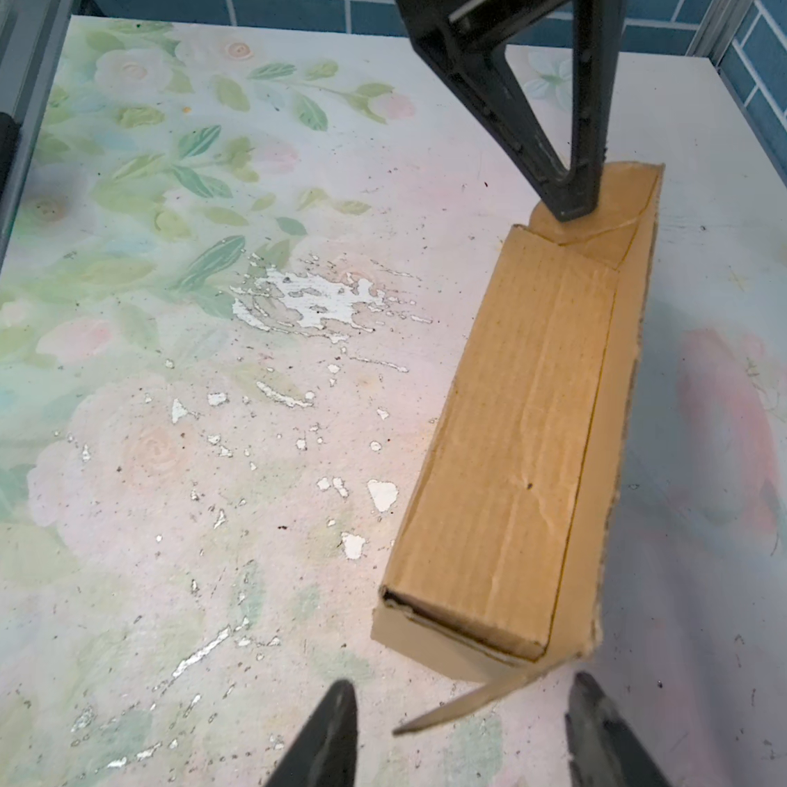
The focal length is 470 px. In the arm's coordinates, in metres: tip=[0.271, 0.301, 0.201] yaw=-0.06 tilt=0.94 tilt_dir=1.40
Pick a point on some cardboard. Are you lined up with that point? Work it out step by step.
Cardboard: pixel (487, 607)
Spot straight below the gripper: (395, 691)
Gap right in the image: about 0.015 m
Gap up in the image: about 0.020 m
Image right, in the arm's axes = (cos(yaw), sin(yaw)) = (cos(-0.06), sin(-0.06)) = (0.998, -0.060)
Image up, in the arm's axes = (-sin(yaw), cos(yaw)) = (0.060, 0.998)
Move = gap right * image right + gap up * image up = 0.015 * (0.998, -0.060) + 0.020 * (0.060, 0.998) = (0.016, 0.019) m
New position = tip + move = (0.271, 0.301) + (0.016, 0.019) = (0.287, 0.320) m
Length of the move = sqrt(0.016^2 + 0.019^2) = 0.025 m
Lined up (within 0.02 m)? 0.025 >= 0.02, so no
